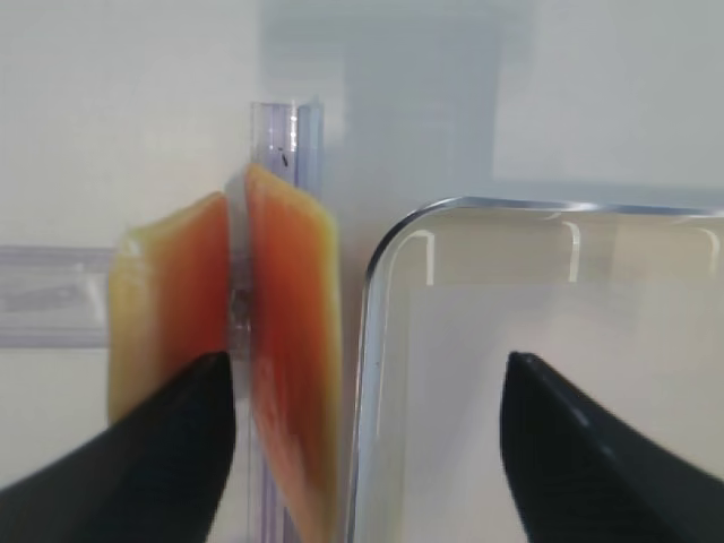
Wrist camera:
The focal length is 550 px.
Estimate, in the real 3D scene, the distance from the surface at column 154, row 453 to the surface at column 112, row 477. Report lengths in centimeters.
0.8cm

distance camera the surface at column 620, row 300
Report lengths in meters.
0.209m

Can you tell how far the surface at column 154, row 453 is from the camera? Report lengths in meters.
0.080m

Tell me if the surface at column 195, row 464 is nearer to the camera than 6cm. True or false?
False

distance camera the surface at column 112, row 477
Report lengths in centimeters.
7.2cm

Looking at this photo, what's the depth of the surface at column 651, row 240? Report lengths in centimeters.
20.4cm

